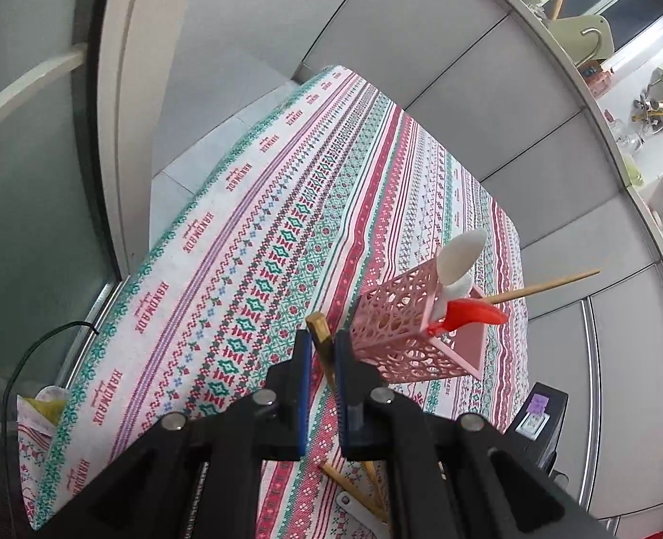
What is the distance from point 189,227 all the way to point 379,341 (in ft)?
0.546

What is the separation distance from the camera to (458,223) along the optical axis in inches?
17.94

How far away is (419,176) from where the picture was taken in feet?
1.440

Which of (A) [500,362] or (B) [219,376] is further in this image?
(A) [500,362]

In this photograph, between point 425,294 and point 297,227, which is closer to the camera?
point 425,294

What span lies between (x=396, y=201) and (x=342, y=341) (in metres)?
0.295

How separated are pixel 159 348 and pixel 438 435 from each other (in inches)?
6.69

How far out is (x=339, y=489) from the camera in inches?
7.41

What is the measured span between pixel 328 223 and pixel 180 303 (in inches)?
6.38

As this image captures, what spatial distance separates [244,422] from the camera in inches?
2.70

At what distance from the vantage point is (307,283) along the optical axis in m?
0.248

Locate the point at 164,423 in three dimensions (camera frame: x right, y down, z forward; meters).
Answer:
(-0.045, 0.042, 0.063)

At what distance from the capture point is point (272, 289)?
0.746ft

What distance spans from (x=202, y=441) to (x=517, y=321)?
1.827ft

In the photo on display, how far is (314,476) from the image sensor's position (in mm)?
183

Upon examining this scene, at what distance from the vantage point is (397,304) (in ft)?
0.716

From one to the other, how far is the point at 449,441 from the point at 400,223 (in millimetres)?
317

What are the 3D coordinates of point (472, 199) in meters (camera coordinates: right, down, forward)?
(0.286, -0.141, 0.538)

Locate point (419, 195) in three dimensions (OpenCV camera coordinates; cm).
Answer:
(13.0, -10.9, 41.4)

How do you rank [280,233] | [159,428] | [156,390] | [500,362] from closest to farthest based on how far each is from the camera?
1. [159,428]
2. [156,390]
3. [280,233]
4. [500,362]

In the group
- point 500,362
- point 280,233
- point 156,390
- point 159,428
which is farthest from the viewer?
point 500,362

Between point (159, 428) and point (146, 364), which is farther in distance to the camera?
point (146, 364)

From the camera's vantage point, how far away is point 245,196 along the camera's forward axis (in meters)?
0.246
